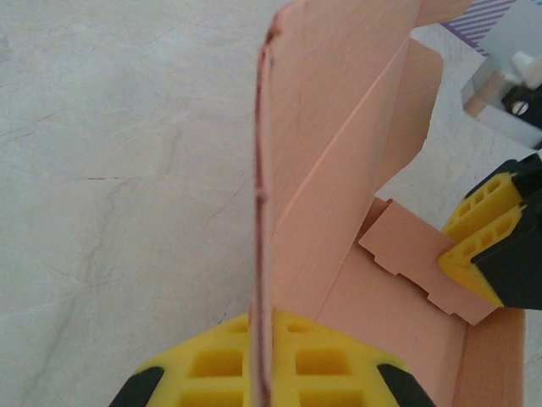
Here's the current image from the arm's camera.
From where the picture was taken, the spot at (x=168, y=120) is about twenty-five centimetres away.
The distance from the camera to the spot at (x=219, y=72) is thirty centimetres.
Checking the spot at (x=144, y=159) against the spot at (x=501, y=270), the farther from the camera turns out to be the spot at (x=144, y=159).
